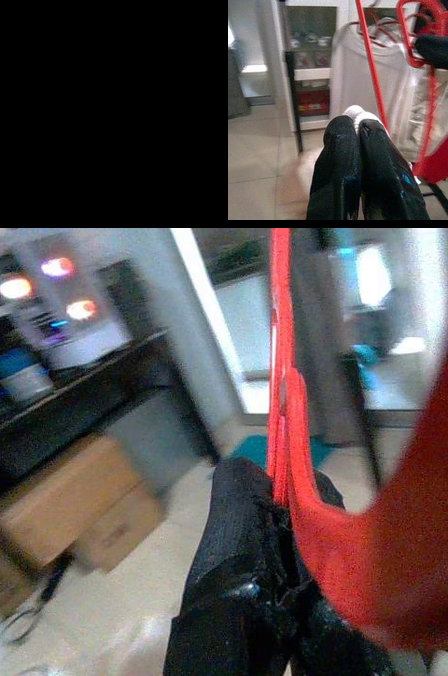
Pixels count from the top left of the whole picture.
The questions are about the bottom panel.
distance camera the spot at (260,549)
2.6 in
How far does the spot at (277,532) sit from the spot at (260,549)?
0.2 in
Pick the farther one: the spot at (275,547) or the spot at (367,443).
the spot at (367,443)
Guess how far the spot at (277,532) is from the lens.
2.7 in
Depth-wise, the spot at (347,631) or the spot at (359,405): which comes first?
the spot at (347,631)
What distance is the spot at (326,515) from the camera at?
2.4 in
